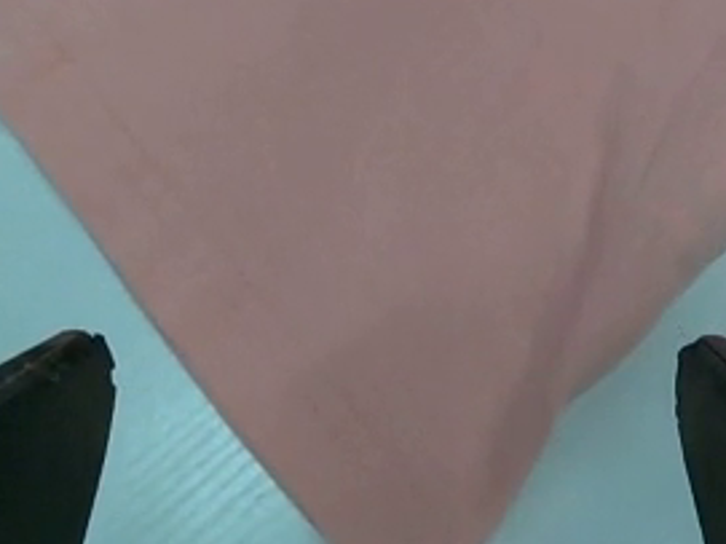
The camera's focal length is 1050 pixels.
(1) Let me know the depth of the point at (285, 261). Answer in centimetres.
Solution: 26.9 centimetres.
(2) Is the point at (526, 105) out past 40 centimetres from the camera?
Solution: No.
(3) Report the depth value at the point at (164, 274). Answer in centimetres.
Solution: 27.4 centimetres.
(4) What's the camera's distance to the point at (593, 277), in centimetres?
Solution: 25.7 centimetres.
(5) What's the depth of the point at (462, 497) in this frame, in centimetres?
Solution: 25.7 centimetres.
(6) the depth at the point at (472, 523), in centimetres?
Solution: 25.7 centimetres.
